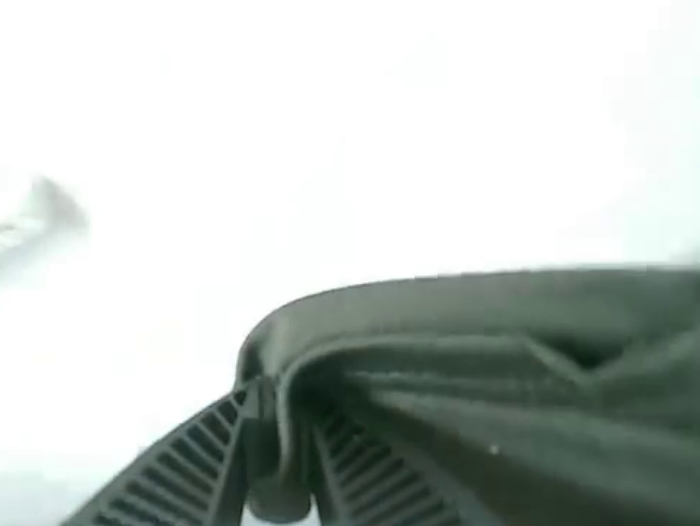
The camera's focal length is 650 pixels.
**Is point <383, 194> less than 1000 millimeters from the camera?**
yes

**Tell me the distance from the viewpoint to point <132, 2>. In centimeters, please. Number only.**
45.9

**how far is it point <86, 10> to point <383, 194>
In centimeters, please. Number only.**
24.9

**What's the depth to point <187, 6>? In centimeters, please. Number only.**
45.9

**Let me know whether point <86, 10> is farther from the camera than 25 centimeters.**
yes

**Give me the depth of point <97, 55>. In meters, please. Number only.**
0.477

